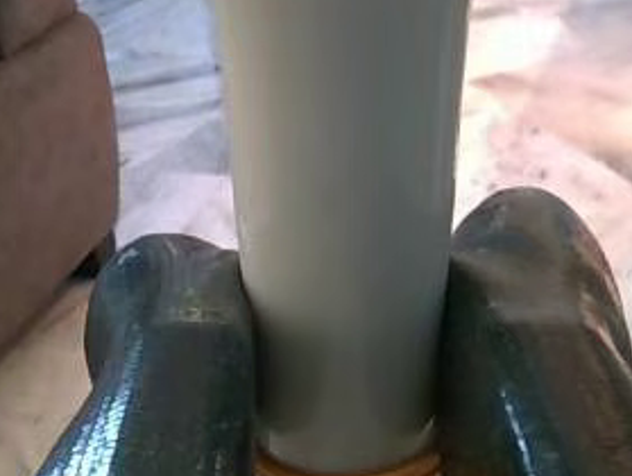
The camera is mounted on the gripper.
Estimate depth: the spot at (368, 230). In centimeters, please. 8.0
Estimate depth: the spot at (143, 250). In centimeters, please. 10.3
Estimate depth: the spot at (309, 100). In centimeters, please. 7.3
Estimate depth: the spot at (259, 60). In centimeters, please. 7.3
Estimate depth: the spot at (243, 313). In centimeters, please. 8.6
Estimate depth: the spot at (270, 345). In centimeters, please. 8.8
